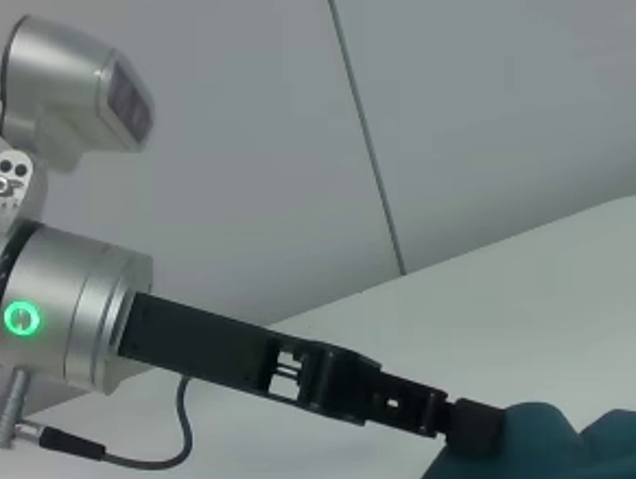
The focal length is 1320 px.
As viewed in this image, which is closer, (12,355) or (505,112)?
(12,355)

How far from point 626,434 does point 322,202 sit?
14.11 inches

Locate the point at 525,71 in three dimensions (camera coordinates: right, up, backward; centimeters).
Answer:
(13.9, 11.3, -88.3)

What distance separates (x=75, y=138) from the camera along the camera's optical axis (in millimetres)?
521

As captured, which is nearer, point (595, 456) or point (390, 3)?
point (595, 456)

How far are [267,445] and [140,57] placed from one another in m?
0.272

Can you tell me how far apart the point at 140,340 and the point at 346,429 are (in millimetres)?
205

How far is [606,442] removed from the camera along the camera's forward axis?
0.554m

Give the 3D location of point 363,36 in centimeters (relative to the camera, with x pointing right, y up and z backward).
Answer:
(3.0, 13.0, -85.0)

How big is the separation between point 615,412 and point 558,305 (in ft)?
0.534

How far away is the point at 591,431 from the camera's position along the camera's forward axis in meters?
0.569

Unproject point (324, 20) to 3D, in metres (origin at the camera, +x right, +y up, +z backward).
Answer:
(0.004, 0.138, -0.841)

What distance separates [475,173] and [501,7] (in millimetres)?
112

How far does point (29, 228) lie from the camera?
0.491 m

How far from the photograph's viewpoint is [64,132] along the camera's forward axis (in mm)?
514

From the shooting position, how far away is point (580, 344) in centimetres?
67.7

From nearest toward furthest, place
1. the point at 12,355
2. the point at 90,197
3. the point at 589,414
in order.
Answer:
the point at 12,355, the point at 589,414, the point at 90,197

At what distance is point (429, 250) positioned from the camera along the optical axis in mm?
901

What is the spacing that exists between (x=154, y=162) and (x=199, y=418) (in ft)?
0.606

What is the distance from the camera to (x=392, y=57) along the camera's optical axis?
859mm

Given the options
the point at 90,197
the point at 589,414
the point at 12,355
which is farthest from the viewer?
the point at 90,197

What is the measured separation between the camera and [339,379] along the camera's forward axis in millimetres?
513

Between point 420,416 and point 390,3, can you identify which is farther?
point 390,3
